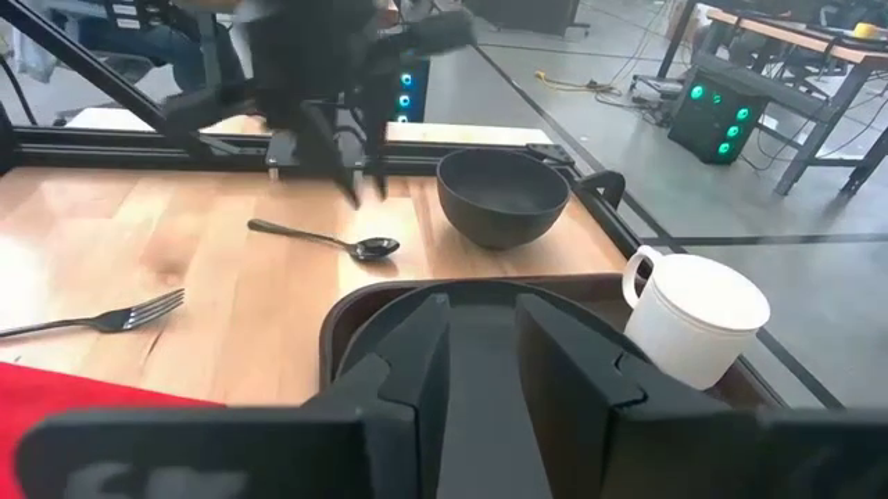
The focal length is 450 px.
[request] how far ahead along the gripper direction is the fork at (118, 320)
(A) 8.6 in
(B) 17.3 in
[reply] A
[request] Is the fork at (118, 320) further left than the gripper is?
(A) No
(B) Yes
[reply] B
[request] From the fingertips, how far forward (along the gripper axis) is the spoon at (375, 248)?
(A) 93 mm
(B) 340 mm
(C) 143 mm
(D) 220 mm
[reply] B
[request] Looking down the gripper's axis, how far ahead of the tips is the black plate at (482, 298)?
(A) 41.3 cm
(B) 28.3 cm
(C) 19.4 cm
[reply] B
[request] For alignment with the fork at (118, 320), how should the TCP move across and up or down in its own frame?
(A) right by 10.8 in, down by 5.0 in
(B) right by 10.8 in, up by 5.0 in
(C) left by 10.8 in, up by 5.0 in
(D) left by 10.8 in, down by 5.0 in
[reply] D
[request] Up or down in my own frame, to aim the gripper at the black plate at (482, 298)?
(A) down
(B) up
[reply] A
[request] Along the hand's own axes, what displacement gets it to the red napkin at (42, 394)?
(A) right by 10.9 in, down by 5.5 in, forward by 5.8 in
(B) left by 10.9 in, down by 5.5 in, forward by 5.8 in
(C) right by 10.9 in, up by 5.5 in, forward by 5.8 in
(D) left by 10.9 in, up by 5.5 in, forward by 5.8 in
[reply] B
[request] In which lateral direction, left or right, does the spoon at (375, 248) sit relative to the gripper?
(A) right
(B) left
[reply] B
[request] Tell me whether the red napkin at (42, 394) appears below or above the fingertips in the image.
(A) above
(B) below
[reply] B
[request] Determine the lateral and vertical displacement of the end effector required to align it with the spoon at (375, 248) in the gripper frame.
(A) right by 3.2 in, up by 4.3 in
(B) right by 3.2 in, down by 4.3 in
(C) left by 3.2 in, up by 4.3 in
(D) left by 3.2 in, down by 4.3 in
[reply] D
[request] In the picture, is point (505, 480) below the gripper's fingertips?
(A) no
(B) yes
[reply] B
